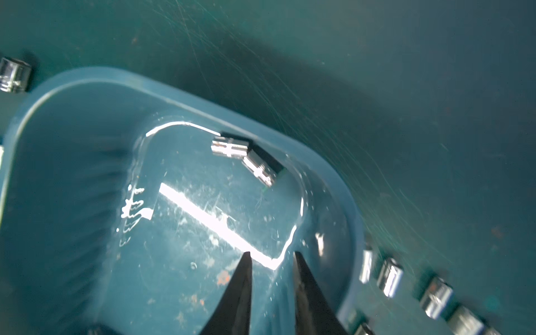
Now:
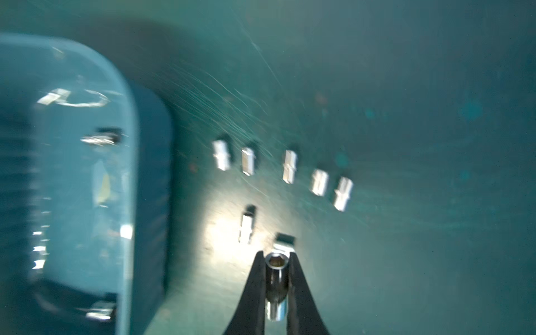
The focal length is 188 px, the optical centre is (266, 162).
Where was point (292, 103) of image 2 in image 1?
[460, 226]
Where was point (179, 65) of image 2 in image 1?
[339, 135]
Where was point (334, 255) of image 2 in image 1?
out of view
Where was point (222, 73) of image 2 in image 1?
[390, 163]
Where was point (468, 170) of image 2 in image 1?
out of view
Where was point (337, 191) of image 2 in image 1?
out of view
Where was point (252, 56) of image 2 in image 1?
[434, 156]
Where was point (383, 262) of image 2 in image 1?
out of view
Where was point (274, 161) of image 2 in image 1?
[413, 280]
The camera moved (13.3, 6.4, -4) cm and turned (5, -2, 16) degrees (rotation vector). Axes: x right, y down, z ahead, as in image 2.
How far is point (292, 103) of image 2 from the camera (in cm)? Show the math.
Same point in image 1: (460, 226)
Lens distortion: small
With the camera's turn undone = (460, 226) rotated by (-5, 2, -16) degrees = (492, 186)
Parallax in x = 492 − 292 = 200 px
Pixels from centre = 492 − 266 = 226 px
Depth = (focal length × move right − pixels from centre × move ahead) / parallax = (188 × 13.3 − 226 × (-4)) / 200 = (2500.4 − (-904)) / 200 = 3404.4 / 200 = 17.0 cm
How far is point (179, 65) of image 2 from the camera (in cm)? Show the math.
Same point in image 1: (339, 135)
Lens distortion: small, but non-square pixels can throw off triangulation
Estimated depth ≈ 17.5 cm
